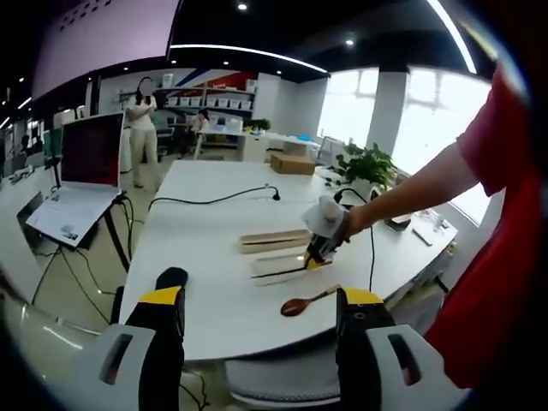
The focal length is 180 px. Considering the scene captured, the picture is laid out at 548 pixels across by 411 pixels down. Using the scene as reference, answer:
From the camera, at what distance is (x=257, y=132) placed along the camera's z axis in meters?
3.20

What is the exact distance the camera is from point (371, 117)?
2758mm

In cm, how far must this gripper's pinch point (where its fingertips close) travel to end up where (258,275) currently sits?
32.5

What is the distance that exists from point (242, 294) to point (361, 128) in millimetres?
3713

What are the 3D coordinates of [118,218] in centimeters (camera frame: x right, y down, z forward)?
(-180.9, 13.6, 160.9)

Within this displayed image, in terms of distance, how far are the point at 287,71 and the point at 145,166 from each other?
4.99 meters

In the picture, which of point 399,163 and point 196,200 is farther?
point 399,163

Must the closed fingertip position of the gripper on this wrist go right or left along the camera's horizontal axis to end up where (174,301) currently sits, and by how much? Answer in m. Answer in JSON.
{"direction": "left", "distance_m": 0.052}

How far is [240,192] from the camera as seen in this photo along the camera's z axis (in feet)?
2.70

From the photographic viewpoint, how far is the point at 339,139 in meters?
3.48

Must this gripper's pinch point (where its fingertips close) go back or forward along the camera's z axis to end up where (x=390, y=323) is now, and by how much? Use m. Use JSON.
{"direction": "back", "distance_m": 0.064}

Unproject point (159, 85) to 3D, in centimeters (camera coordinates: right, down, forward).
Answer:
(-343.1, -380.8, 390.1)

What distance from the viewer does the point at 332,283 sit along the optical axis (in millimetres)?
431

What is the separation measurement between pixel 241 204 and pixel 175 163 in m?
0.65

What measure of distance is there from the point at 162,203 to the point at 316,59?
4.91 m

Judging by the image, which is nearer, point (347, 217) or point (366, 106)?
point (347, 217)

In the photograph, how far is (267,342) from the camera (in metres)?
0.27

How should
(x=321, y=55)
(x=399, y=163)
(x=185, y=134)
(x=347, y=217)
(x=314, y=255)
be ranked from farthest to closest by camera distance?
(x=185, y=134) > (x=321, y=55) > (x=399, y=163) > (x=314, y=255) > (x=347, y=217)

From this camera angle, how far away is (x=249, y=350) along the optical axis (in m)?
0.25

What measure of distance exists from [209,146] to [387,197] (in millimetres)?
4974

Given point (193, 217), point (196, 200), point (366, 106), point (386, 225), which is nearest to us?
point (193, 217)

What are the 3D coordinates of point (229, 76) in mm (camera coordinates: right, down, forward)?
(-1249, -4097, 4509)

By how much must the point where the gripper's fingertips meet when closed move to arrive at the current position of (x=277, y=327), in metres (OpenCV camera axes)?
(0.019, 0.191, 0.183)

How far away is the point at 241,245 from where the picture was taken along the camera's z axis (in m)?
0.51

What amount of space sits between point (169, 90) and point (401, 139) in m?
6.07

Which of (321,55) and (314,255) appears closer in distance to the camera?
(314,255)

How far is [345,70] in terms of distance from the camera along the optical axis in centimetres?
314.9
